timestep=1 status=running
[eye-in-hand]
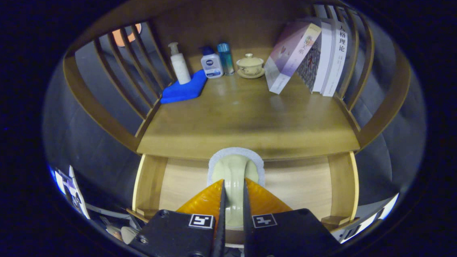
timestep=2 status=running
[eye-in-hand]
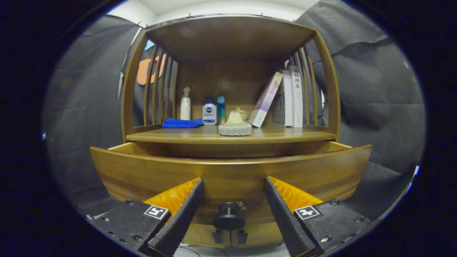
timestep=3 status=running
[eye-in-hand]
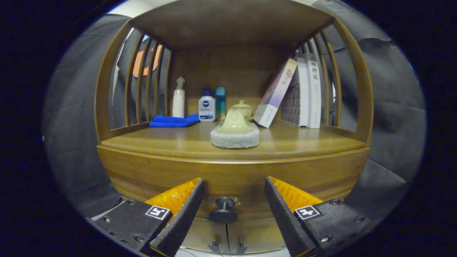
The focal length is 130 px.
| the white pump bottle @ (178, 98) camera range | 0.447 metres |
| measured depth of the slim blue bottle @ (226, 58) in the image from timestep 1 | 0.353 metres |
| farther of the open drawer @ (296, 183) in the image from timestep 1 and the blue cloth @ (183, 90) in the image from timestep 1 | the blue cloth |
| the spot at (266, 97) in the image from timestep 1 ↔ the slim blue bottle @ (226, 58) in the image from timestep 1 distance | 0.202 metres |
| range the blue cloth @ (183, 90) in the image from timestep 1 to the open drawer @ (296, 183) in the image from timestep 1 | 0.419 metres |
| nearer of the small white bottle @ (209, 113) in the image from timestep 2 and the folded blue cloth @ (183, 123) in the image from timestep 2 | the folded blue cloth |
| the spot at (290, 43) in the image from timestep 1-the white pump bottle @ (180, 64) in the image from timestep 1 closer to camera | the spot at (290, 43) in the image from timestep 1 |
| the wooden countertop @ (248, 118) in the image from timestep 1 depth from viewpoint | 0.272 metres |
